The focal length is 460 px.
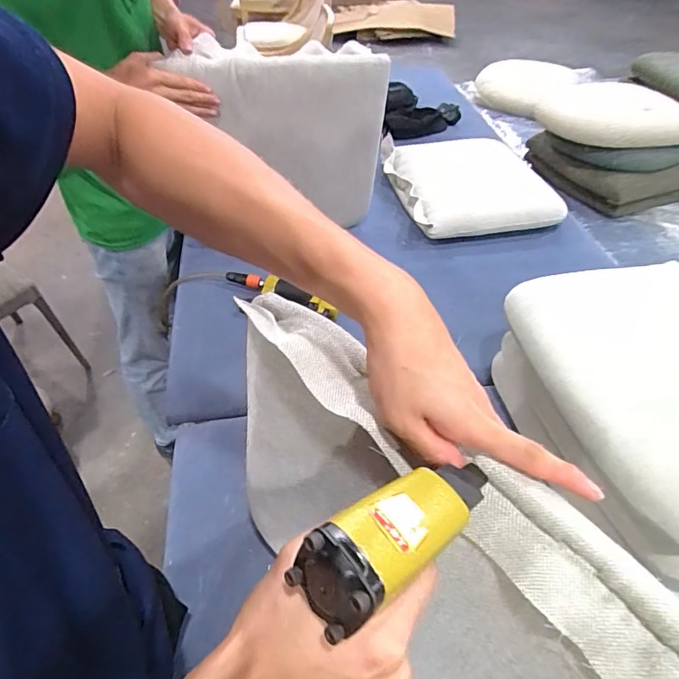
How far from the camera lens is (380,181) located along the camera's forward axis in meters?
1.391

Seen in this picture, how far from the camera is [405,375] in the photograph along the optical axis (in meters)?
0.283

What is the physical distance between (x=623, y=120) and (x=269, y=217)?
1.535m

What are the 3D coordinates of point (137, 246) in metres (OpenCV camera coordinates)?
(-0.436, -0.197, 1.013)

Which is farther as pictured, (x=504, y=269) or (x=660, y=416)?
(x=504, y=269)

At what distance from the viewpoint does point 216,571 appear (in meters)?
0.612

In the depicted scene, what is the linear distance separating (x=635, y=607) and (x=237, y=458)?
1.882 ft

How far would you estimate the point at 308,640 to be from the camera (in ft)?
0.722

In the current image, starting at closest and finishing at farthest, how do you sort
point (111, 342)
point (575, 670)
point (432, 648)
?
1. point (575, 670)
2. point (432, 648)
3. point (111, 342)

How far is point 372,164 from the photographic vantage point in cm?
111.5

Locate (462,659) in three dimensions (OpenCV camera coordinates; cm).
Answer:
(9.5, 24.8, 33.9)

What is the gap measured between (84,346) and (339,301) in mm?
2023

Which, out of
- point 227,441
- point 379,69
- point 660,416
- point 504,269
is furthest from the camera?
point 504,269

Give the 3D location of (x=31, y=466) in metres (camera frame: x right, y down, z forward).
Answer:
(-0.172, 0.071, 0.254)

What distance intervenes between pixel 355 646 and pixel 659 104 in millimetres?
1738

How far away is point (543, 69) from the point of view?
204.5cm

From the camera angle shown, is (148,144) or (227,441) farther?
(227,441)

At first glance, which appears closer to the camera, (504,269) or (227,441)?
(227,441)

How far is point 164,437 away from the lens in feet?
4.769

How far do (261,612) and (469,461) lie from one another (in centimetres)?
15.8

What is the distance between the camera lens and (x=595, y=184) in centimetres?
145.5

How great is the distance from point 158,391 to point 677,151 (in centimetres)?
168.1

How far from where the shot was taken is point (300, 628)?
0.223 metres
